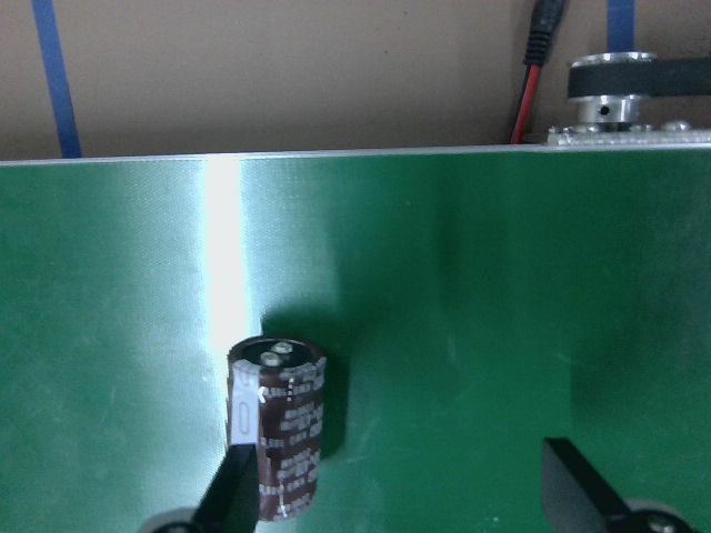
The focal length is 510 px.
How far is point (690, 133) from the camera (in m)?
0.14
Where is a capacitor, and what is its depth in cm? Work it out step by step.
Location: (274, 378)
Opposite edges: (228, 428), (321, 428)
Size in pixels = 321 - 228 = 93 px
Physical size ≈ 2.9 cm
Depth = focal length * physical size / size in pixels = 510 * 2.9 / 93 = 15.9 cm
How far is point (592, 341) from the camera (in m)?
0.16
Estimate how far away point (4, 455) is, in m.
0.20
